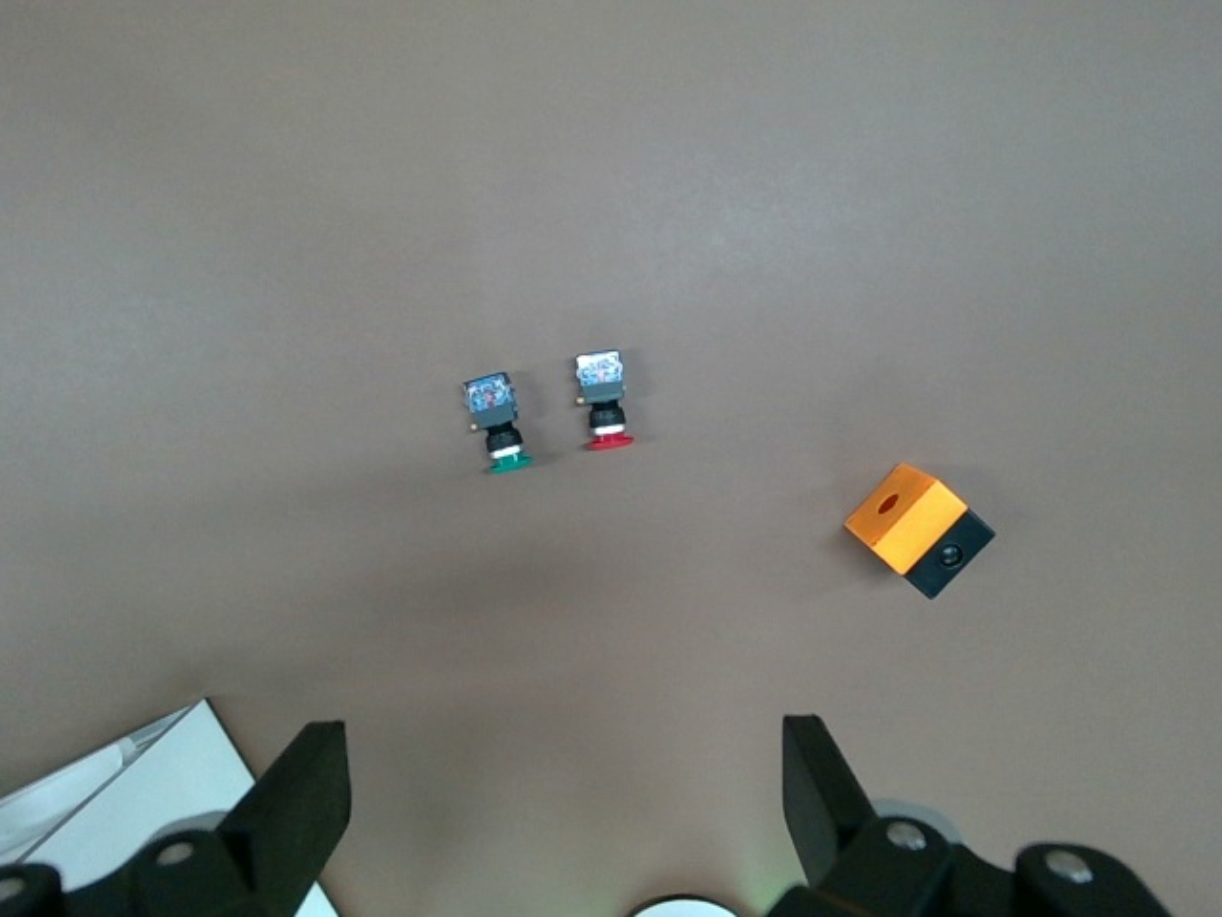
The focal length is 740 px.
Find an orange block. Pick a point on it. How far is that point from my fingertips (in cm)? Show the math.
Where the fingertips would meet: pixel (566, 730), depth ≈ 16.4 cm
Orange block: pixel (909, 511), depth ≈ 55.5 cm
Forward = object depth − fingertip depth = 55.5 − 16.4 = 39.1 cm
Right of the fingertips ≈ 23.3 cm
Down from the fingertips ≈ -2.2 cm
Straight-line distance = √(forward² + right² + down²) = √(39.1² + 23.3² + (-2.2)²) = 45.6 cm
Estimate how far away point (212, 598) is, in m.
0.650
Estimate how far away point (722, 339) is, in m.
0.606
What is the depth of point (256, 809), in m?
0.114
